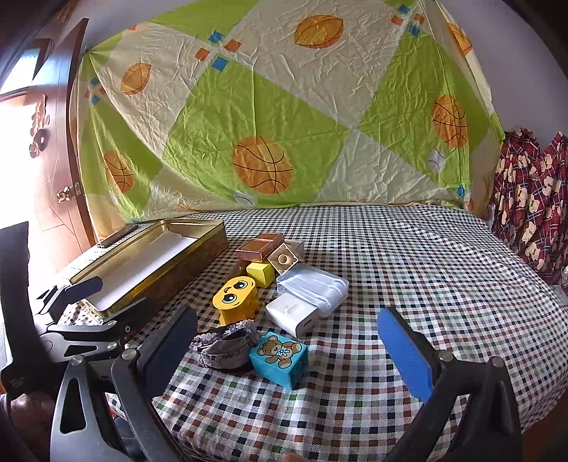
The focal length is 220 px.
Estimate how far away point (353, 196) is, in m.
0.549
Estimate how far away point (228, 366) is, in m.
0.164
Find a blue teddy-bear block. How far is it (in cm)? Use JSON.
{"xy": [279, 358], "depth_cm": 15.4}
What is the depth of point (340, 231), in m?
0.433
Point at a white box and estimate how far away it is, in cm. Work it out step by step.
Location: (290, 313)
Endpoints: (270, 302), (314, 326)
Size in the image = √((314 - 270)² + (326 - 302)²) = 50 px
True size ≈ 5.3 cm
Depth = focal length · true size / size in the image = 220 · 5.3 / 50 = 23.3 cm
